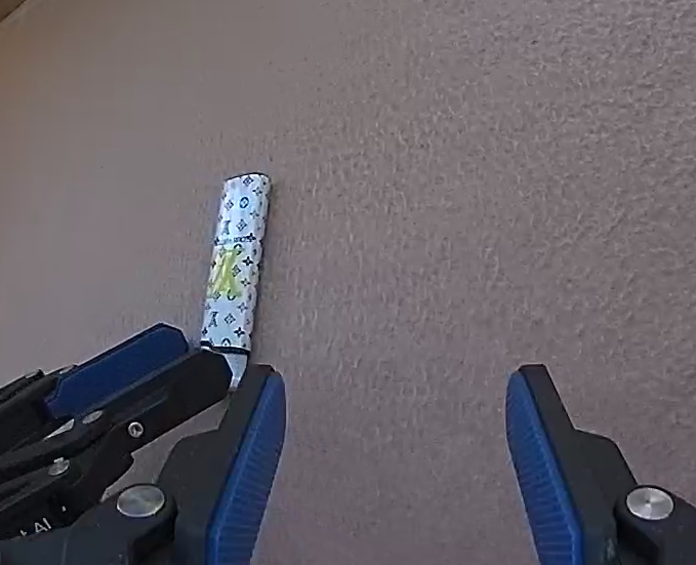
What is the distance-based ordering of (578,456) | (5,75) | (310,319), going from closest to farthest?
(578,456) < (310,319) < (5,75)

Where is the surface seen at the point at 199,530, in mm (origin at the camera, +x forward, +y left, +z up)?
(77, 20, -33)

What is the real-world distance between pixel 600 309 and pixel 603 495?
0.288 ft

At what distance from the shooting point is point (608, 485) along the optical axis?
0.08m

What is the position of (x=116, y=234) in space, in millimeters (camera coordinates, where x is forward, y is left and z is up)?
(307, 118, 23)

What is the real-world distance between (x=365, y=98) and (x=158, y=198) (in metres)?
0.12

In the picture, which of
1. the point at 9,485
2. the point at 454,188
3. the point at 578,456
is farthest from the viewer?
the point at 454,188

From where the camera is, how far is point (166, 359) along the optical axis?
24.0cm

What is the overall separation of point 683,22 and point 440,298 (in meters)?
0.11

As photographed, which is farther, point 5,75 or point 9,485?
point 5,75

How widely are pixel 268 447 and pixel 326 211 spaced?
132 millimetres

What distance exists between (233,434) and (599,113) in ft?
0.45

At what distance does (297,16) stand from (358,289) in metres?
0.14

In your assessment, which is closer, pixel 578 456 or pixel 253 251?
pixel 578 456

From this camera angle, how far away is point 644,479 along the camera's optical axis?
14.1 centimetres

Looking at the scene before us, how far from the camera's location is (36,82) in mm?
449

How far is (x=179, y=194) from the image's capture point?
28.2 centimetres

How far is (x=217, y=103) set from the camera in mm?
283

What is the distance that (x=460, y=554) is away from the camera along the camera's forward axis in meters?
0.17

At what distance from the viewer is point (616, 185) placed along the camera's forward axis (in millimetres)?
164

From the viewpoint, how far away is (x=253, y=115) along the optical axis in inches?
10.40

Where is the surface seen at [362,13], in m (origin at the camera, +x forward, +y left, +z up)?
(0.241, -0.005, 0.108)

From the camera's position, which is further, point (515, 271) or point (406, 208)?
point (406, 208)
